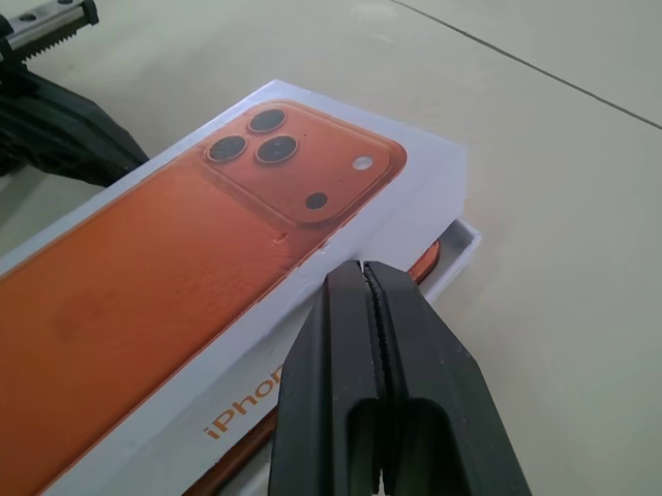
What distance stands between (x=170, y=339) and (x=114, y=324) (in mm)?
18

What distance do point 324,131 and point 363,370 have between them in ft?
0.302

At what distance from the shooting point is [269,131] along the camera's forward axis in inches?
5.51

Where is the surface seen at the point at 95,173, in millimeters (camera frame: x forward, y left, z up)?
(157, 89, 29)

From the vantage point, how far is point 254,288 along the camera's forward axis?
0.099 m

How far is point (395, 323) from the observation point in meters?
0.069

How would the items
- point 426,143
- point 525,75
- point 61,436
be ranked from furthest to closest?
point 525,75
point 426,143
point 61,436

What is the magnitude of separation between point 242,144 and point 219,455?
95 millimetres

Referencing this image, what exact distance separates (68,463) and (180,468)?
2.2cm

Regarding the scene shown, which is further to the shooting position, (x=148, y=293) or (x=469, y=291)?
(x=469, y=291)

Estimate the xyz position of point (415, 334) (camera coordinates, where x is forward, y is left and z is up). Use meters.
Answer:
(0.067, -0.015, -0.014)

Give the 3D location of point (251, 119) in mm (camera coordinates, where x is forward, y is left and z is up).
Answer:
(147, 27, 47)

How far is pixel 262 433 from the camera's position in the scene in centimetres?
10.4

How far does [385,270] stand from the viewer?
90 millimetres

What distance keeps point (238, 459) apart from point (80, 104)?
0.148m

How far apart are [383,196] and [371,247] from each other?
1.5 cm

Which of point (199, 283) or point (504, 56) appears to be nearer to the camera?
point (199, 283)

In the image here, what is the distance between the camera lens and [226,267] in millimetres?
105

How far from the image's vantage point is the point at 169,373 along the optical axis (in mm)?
88

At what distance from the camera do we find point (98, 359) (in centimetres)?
9.5

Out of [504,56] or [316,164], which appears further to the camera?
[504,56]

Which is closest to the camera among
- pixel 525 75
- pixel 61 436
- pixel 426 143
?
pixel 61 436

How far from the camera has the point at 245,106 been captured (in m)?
0.153
